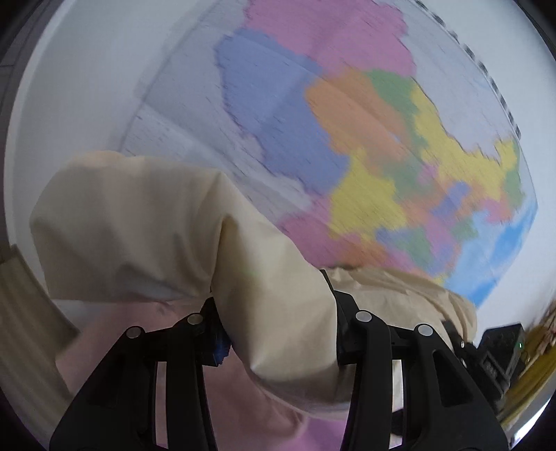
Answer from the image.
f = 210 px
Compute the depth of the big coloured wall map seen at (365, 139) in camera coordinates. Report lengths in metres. 0.266 metres
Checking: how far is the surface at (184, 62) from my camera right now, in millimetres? 237 millimetres
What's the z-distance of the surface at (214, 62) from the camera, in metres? 0.238 metres
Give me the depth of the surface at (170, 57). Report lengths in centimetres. 23.2 centimetres
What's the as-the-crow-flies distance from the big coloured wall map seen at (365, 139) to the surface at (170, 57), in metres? 0.330 metres
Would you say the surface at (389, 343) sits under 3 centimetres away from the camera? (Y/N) N
